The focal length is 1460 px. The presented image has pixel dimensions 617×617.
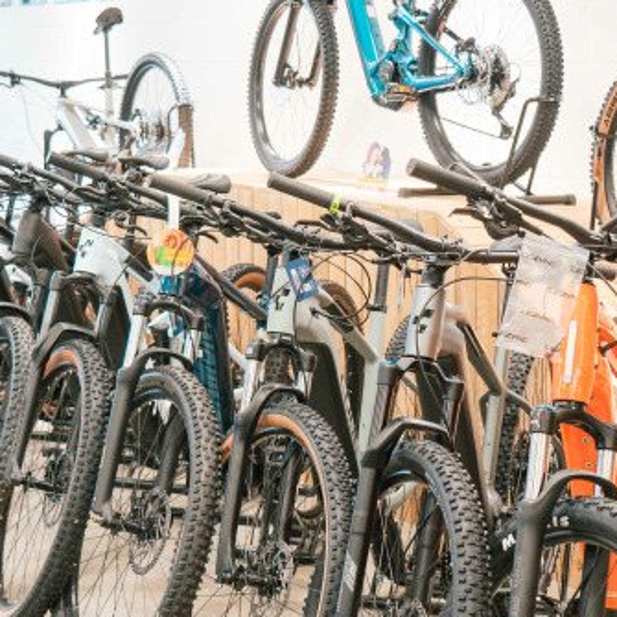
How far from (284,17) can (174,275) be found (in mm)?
2720

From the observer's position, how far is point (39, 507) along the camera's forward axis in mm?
3801

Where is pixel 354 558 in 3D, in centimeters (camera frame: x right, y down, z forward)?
(8, 44, 254)

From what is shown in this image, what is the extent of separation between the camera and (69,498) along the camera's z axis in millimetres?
3228

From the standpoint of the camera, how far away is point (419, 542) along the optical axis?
2570mm

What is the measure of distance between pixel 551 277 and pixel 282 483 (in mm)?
761

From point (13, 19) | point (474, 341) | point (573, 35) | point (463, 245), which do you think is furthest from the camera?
point (13, 19)

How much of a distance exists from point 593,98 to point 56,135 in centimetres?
464

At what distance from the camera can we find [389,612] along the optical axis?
2568mm

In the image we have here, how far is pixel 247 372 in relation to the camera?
10.3ft

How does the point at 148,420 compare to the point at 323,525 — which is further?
the point at 148,420

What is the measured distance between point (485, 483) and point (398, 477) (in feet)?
1.72

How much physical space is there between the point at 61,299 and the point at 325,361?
31.4 inches

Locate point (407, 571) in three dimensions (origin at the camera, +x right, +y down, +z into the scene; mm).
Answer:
(180, 477, 2648)

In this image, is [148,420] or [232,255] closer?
[148,420]

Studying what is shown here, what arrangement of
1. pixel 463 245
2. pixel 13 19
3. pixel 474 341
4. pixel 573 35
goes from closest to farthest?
1. pixel 463 245
2. pixel 474 341
3. pixel 573 35
4. pixel 13 19

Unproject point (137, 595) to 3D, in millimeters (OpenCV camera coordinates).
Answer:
(-425, 713, 3616)

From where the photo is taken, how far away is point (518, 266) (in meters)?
2.43

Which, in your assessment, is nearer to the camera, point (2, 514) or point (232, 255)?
point (2, 514)

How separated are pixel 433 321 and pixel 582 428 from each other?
1.09 feet

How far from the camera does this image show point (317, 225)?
3057 millimetres

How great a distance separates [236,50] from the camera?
7.47 metres

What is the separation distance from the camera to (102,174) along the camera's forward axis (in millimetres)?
3588
